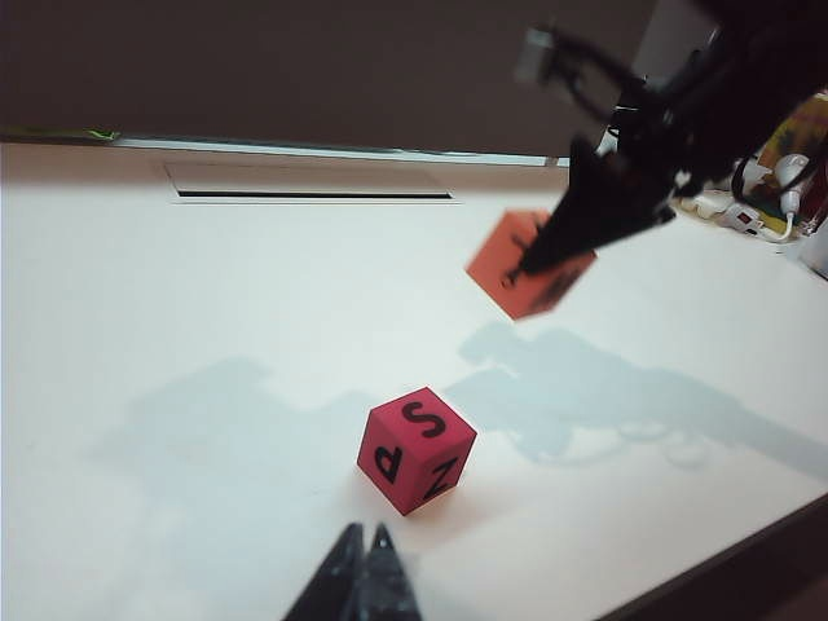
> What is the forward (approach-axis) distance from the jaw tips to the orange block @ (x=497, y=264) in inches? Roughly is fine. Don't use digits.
Eleven inches
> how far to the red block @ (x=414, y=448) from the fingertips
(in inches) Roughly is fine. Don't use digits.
Ten inches
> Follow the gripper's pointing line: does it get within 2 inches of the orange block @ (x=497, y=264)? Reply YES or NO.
NO
